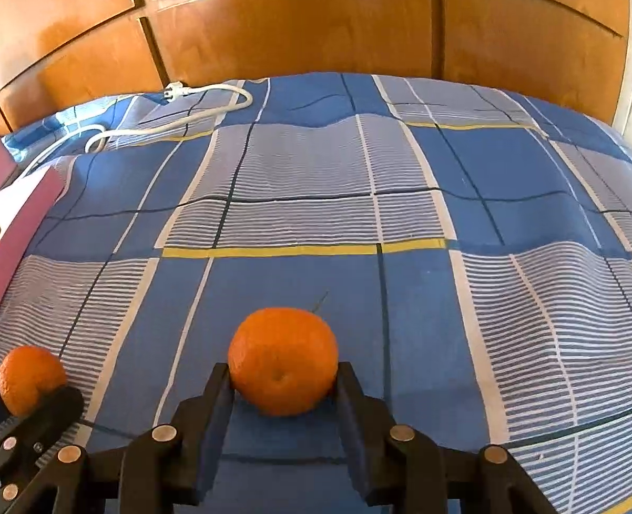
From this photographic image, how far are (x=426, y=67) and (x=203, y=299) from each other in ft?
1.380

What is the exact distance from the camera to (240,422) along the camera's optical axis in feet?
0.359

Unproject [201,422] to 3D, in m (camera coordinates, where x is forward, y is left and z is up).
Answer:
(0.073, 0.030, -0.043)

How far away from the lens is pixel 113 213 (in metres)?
0.218

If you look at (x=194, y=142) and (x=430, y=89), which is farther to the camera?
(x=430, y=89)

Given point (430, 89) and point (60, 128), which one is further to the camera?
point (60, 128)

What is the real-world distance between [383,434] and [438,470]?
19 mm

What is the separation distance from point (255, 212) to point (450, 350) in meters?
0.138

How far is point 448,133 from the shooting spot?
25.6 centimetres

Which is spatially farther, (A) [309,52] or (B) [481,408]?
(A) [309,52]

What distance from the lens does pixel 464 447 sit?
90mm

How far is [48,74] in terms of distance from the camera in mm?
336

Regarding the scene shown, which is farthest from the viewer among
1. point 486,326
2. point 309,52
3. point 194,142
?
point 309,52

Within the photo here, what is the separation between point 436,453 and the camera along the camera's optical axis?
0.209 feet

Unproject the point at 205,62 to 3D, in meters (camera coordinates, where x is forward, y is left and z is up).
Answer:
(0.375, 0.144, 0.277)

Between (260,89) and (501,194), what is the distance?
11.59 inches

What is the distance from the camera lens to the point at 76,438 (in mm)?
99

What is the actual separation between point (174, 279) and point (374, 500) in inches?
5.87

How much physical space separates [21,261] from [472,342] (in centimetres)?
32.6

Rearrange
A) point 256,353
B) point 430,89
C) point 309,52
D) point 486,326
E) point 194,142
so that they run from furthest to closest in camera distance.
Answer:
1. point 309,52
2. point 430,89
3. point 194,142
4. point 486,326
5. point 256,353

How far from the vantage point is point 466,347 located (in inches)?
4.84

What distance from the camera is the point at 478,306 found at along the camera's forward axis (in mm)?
137

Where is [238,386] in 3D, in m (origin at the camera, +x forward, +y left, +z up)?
(0.100, 0.025, -0.044)
